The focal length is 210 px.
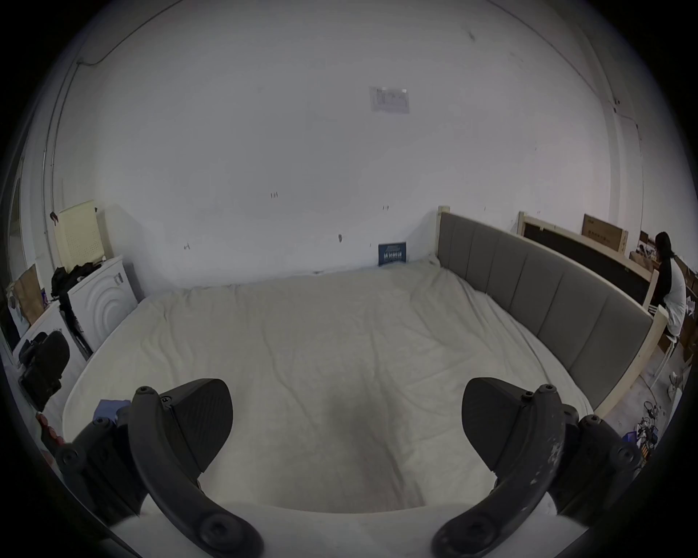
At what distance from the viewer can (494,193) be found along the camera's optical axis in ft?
3.660

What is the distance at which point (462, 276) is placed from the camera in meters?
0.888

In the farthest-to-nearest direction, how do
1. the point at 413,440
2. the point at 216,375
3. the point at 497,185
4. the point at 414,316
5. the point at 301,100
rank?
the point at 497,185, the point at 301,100, the point at 414,316, the point at 216,375, the point at 413,440

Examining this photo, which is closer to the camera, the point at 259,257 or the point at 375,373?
the point at 375,373

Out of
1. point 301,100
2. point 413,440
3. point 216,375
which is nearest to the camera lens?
point 413,440

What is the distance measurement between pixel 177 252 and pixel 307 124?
111.3cm

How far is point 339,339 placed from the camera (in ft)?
2.099

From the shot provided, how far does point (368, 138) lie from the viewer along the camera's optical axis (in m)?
0.930

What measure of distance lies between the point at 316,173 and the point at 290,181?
0.473 ft

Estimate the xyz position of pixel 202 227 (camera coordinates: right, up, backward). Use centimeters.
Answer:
(-87.3, 30.9, -100.9)

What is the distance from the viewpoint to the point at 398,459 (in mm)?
299

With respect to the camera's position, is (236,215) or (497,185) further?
(497,185)

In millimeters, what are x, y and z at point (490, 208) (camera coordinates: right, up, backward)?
(979, 491, -1159)

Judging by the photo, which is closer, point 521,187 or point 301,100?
point 301,100

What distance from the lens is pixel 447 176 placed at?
3.449 feet

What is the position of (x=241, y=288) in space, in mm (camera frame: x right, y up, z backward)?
(-586, -47, -1030)

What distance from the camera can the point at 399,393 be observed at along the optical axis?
0.442 m

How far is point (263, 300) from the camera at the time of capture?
904mm

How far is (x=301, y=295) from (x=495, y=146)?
1.551 m

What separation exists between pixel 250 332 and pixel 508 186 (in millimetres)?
1786

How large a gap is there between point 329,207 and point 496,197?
3.771 feet

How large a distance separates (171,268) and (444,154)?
1.902 metres

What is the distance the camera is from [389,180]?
3.410 feet
